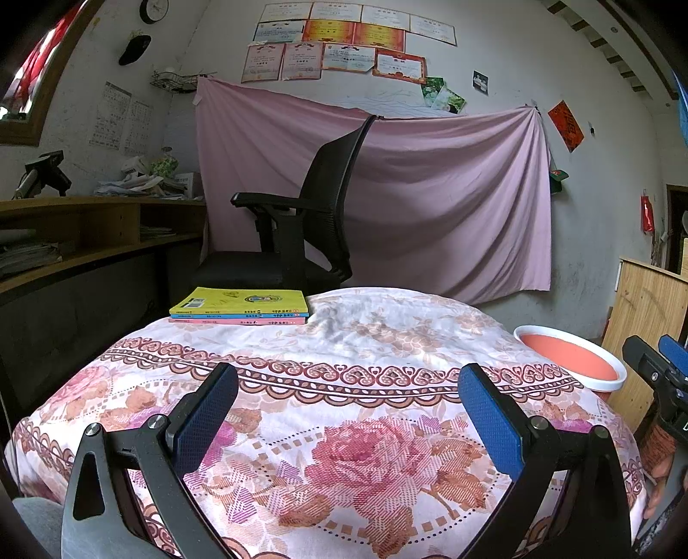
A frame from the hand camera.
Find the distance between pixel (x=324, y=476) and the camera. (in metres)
Roughly 0.125 metres
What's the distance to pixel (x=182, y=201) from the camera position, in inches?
Roughly 30.2 inches
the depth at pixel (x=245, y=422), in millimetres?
Roughly 159 millimetres
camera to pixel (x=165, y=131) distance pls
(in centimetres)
Roughly 94.2 centimetres
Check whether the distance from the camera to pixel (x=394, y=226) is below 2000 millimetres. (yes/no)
Yes
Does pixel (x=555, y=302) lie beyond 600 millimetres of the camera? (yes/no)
Yes
